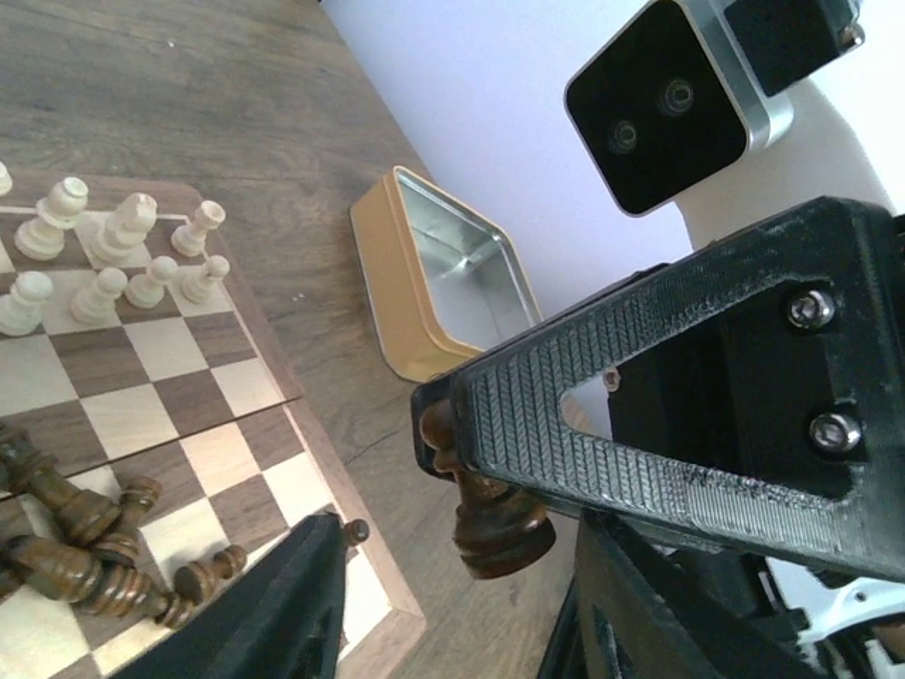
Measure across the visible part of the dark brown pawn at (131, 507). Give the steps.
True size ≈ 3.1 cm
Opposite edges: (111, 562), (143, 477)
Size in the image = √((143 - 111)² + (562 - 477)²) = 91 px
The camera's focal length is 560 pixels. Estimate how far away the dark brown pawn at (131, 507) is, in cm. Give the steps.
Distance from the camera = focal length · true size / size in the image = 560 · 3.1 / 91 = 19.1 cm
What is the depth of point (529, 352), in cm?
8.2
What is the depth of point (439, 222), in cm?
56.8
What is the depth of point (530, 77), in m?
0.660
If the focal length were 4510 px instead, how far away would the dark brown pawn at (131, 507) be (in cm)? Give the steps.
Distance from the camera = focal length · true size / size in the image = 4510 · 3.1 / 91 = 153.6 cm
